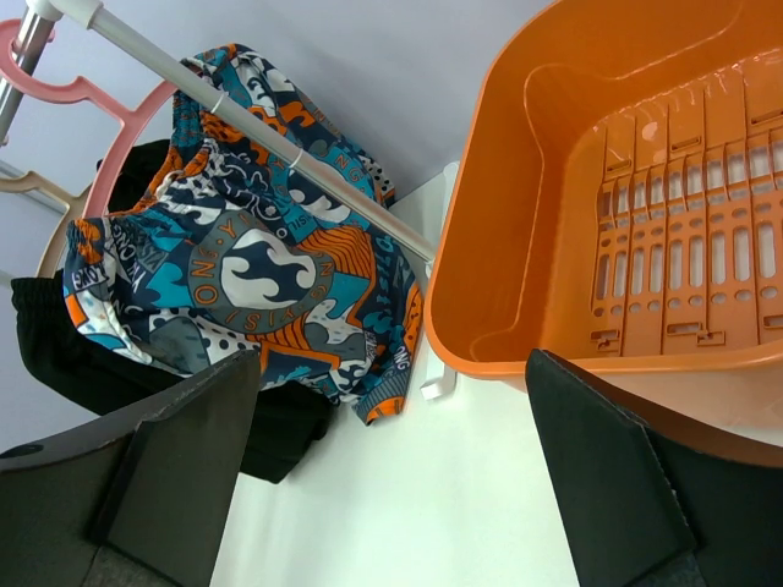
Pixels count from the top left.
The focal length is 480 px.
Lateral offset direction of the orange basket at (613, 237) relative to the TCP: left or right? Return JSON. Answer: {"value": "right"}
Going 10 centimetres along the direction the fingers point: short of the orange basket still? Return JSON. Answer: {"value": true}
